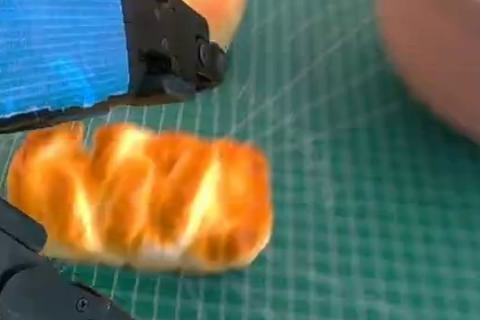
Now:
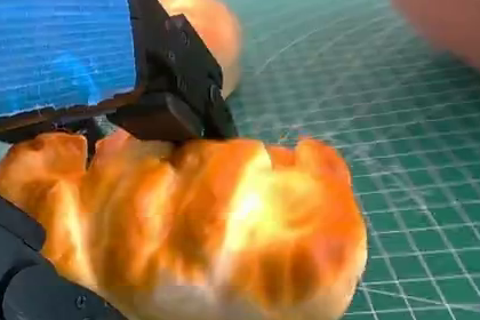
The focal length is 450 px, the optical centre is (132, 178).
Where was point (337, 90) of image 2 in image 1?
[310, 72]
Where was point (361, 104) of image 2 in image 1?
[323, 93]
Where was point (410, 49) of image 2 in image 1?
[384, 41]
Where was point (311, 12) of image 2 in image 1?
out of view
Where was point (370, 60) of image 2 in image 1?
[349, 44]
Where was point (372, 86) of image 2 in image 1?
[338, 75]
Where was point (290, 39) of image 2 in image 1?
out of view
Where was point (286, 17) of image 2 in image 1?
out of view
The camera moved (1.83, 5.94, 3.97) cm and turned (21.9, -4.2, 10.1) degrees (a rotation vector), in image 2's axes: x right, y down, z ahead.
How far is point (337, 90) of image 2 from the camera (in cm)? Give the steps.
Same point in image 1: (310, 72)
Lens distortion: small
With the camera's turn undone = (310, 72) rotated by (-21.9, 4.2, -10.1) degrees = (337, 212)
Disparity in y = 212 - 90 = 122 px
Pixels from centre = 212 - 178 = 34 px
Depth = (focal length * move down - pixels from centre * move ahead) / disparity = (450 * 5.94 - 34 * 3.97) / 122 = (2673 - 134.98) / 122 = 2538.02 / 122 = 20.8 cm
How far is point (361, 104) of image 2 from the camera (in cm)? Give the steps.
Same point in image 1: (323, 93)
Lens distortion: small
With the camera's turn undone = (323, 93) rotated by (-21.9, 4.2, -10.1) degrees = (358, 230)
Disparity in y = 230 - 104 = 126 px
Pixels from centre = 230 - 178 = 52 px
Depth = (focal length * move down - pixels from centre * move ahead) / disparity = (450 * 5.94 - 52 * 3.97) / 126 = (2673 - 206.44) / 126 = 2466.56 / 126 = 19.6 cm
